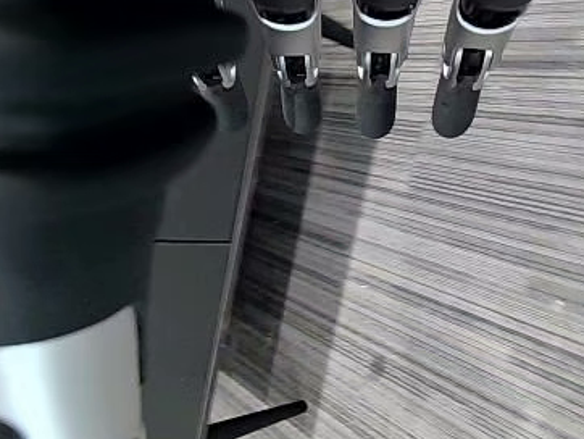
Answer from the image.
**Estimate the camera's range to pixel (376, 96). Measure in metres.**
0.181

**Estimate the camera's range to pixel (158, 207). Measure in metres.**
0.071

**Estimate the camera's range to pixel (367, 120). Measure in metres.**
0.199

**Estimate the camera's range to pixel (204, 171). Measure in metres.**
0.686

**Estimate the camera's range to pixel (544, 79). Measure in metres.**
0.641

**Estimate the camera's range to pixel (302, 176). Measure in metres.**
0.980

